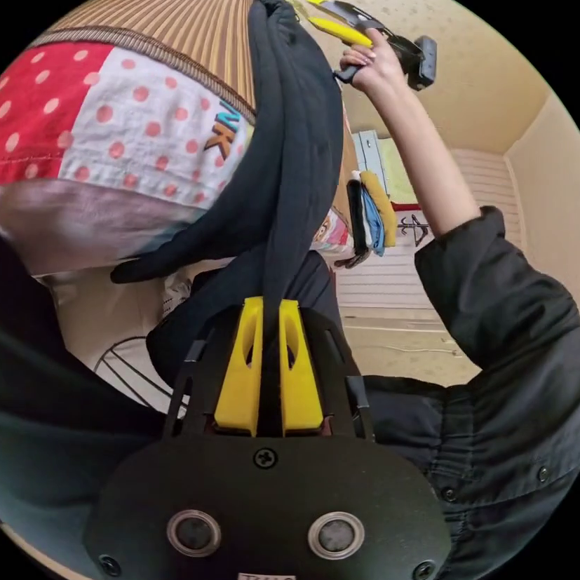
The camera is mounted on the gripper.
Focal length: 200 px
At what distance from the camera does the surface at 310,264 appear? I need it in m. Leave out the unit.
0.443
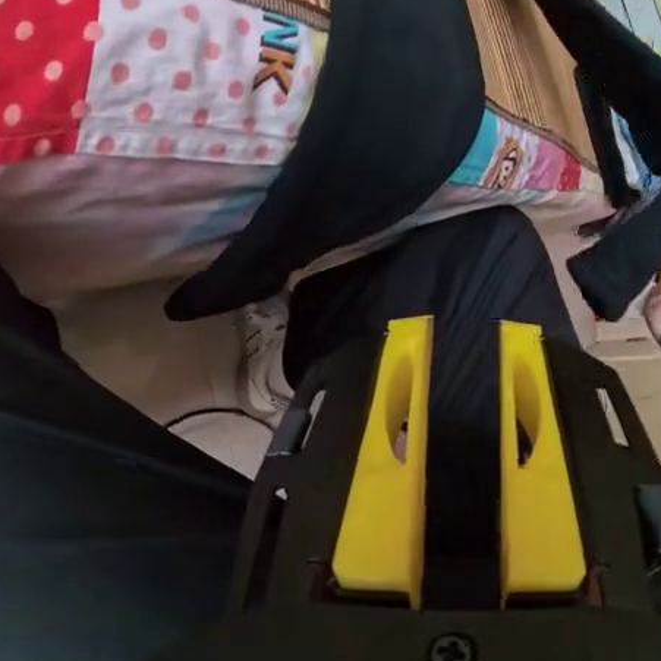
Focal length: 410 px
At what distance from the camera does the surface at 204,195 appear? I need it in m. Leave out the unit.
0.239
